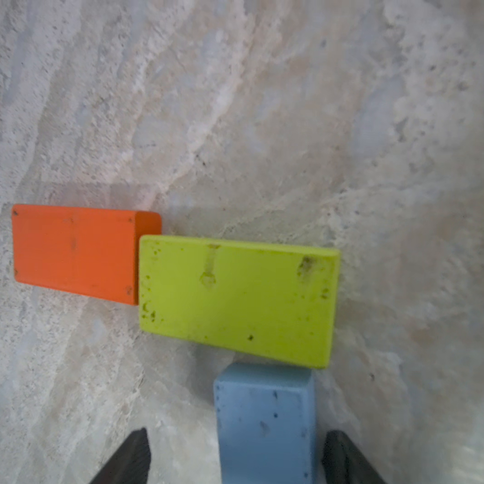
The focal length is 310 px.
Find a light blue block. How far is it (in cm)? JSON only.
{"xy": [266, 450], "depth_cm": 9.3}
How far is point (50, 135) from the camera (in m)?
0.129
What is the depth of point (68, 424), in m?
0.145
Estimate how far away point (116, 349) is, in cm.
12.9
